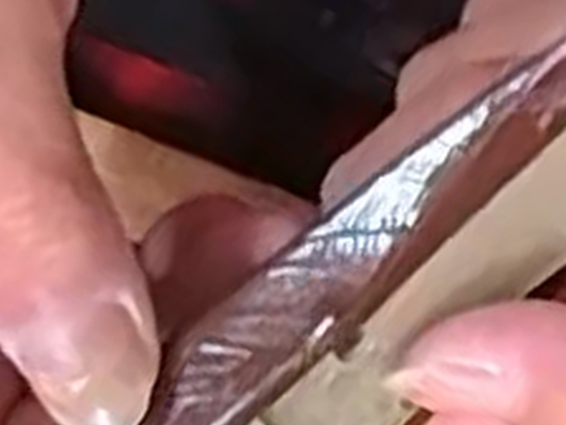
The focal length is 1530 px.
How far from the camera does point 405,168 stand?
0.207m

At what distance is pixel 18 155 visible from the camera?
19.6 centimetres

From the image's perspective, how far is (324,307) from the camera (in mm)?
209

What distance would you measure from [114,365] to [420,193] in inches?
1.85

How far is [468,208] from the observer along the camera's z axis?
0.678ft

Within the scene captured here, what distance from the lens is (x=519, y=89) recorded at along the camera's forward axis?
0.200m

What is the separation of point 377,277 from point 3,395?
2.28 inches

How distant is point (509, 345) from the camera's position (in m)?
0.207

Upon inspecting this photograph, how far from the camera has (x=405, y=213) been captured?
0.206 metres

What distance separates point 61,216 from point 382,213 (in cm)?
4.3

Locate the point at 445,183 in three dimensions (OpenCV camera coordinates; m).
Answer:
(0.022, -0.004, 0.204)

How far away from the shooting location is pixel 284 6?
0.323 m

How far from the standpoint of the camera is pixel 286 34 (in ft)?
1.133

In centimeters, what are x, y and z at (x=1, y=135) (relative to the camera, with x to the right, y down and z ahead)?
(-3.6, -1.0, 19.6)

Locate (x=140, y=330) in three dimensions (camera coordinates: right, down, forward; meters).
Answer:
(-0.019, 0.016, 0.205)
